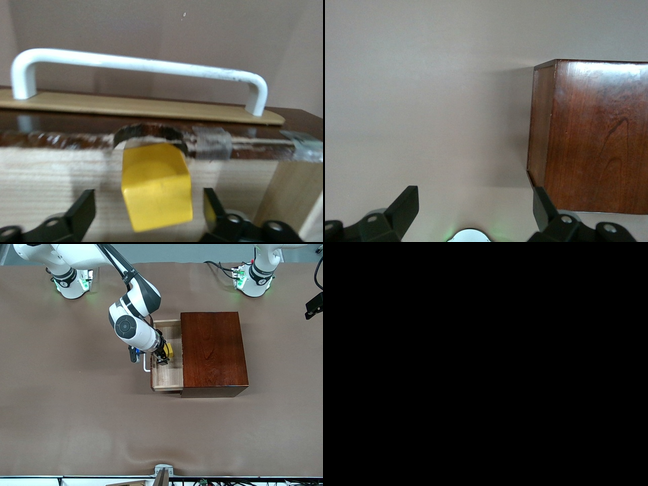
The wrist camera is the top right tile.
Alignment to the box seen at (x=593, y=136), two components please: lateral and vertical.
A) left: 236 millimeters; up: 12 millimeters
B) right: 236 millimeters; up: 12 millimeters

B)

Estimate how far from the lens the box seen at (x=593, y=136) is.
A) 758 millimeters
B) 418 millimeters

B)

